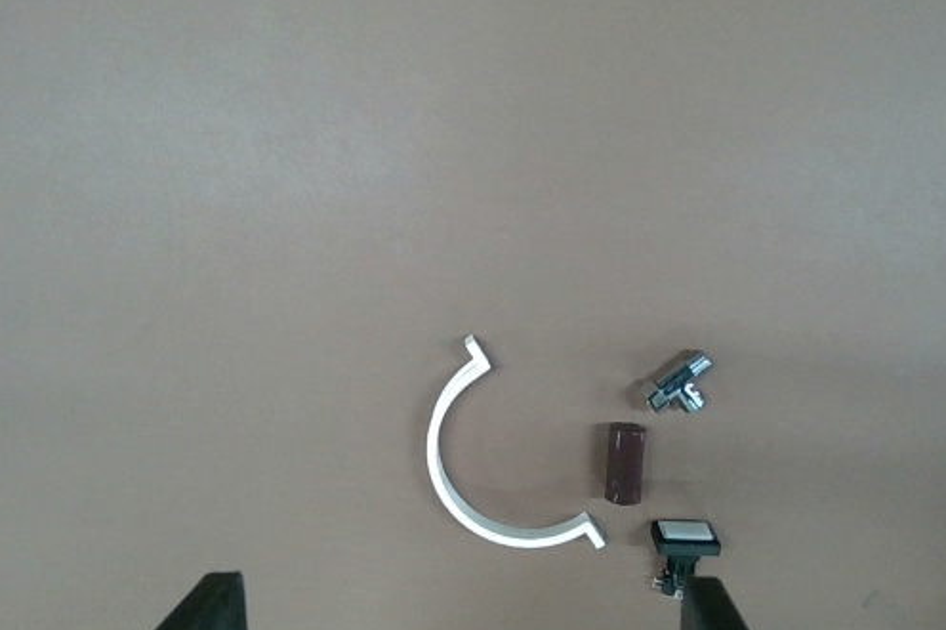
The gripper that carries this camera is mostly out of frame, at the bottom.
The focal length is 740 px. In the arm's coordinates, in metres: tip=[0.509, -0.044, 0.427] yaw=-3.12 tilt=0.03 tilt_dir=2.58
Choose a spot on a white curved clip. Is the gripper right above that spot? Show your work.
White curved clip: pixel (582, 525)
Spot straight below the gripper: (484, 363)
Error right in the picture ~ 0.075 m
Error up in the picture ~ -0.135 m
Picture right, in the arm's axes = (cos(yaw), sin(yaw)) = (cos(-3.12), sin(-3.12)) = (-1.000, -0.022)
Picture up, in the arm's axes = (-sin(yaw), cos(yaw)) = (0.022, -1.000)
Move = error right * picture right + error up * picture up = 0.075 * (-1.000, -0.022) + (-0.135) * (0.022, -1.000) = (-0.078, 0.133) m
Goal = tip + move = (0.509, -0.044) + (-0.078, 0.133) = (0.431, 0.089) m
Length of the move = sqrt((-0.078)**2 + 0.133**2) = 0.154 m
Lined up (within 0.02 m)? 0.154 >= 0.02, so no
